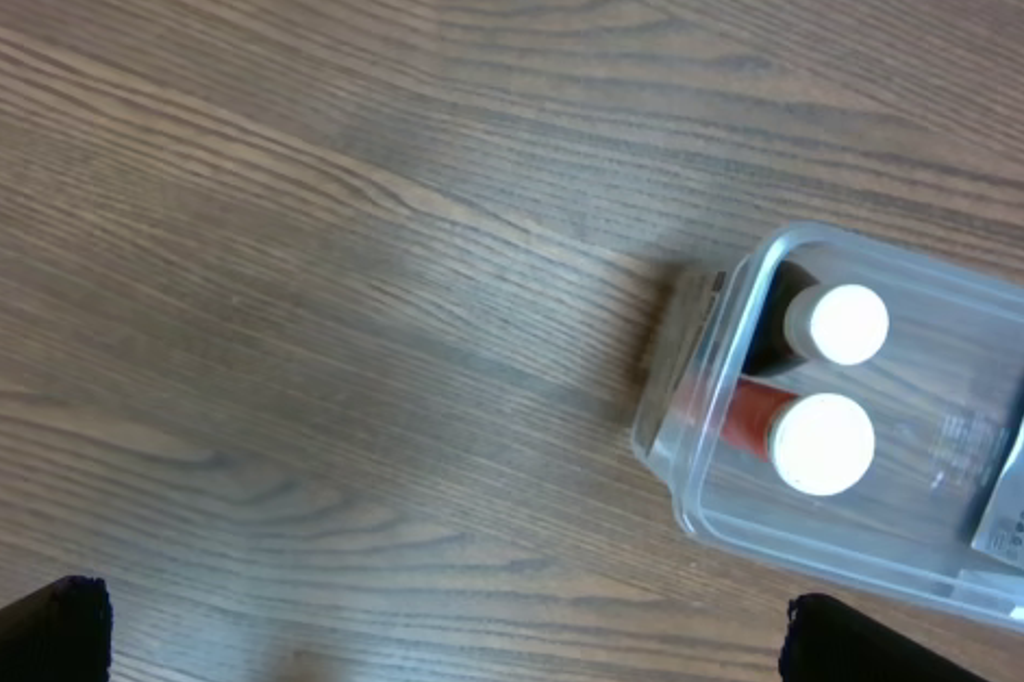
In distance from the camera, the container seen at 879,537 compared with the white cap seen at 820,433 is farther.
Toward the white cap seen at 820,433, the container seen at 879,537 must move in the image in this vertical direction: up.
